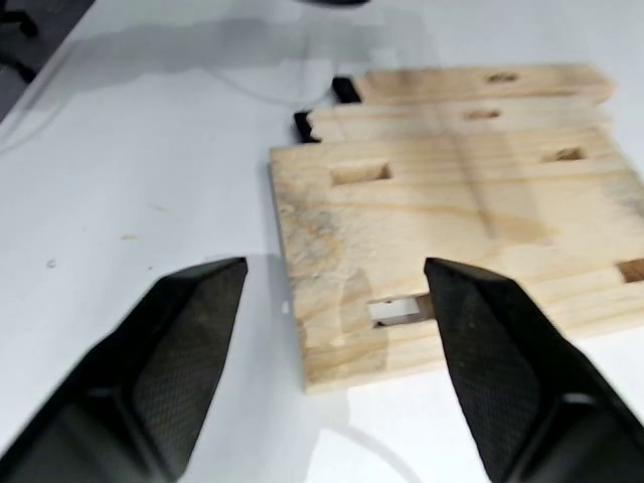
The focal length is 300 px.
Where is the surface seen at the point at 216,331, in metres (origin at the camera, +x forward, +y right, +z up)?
(0.081, -0.029, -0.020)

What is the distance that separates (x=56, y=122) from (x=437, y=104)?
0.861 feet

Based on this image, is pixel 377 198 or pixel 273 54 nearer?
pixel 377 198

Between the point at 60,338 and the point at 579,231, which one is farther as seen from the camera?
the point at 579,231

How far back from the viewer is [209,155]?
0.665 feet

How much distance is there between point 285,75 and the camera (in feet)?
0.819

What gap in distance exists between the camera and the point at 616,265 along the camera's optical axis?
0.164m

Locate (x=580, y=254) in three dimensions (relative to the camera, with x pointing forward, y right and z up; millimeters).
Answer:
(165, 136, 1)

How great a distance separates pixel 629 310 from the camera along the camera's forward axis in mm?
152

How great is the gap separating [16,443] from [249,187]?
0.168 metres

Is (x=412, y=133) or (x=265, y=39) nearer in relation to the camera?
(x=412, y=133)

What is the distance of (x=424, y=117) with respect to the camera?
0.211 metres

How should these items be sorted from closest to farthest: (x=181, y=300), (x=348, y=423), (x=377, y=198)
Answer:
(x=181, y=300) → (x=348, y=423) → (x=377, y=198)

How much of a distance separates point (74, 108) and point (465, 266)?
10.57 inches

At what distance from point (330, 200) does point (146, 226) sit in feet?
0.347

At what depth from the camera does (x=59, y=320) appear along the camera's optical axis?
14.6 centimetres

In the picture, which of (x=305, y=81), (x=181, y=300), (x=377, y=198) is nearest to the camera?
(x=181, y=300)

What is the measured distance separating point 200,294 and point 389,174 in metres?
0.141

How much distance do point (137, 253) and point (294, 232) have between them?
8.8 cm

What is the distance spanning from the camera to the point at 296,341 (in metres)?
0.154

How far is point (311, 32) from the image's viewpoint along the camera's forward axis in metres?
0.280

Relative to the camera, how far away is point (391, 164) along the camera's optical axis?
183mm

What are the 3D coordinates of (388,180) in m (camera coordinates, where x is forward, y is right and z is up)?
(0.177, 0.035, 0.044)
